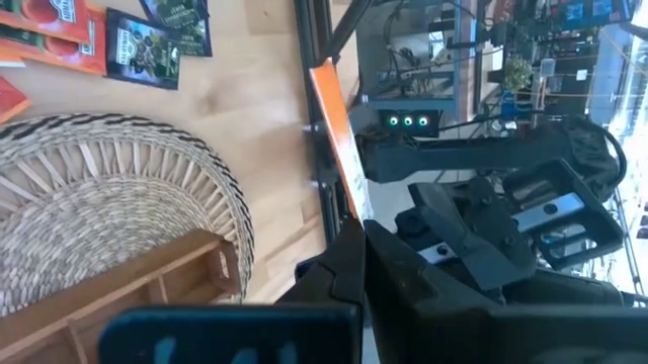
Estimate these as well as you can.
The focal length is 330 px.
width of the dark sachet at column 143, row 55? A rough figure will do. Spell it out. seventy-two millimetres
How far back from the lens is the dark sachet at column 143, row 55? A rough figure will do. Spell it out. three hundred thirty-four millimetres
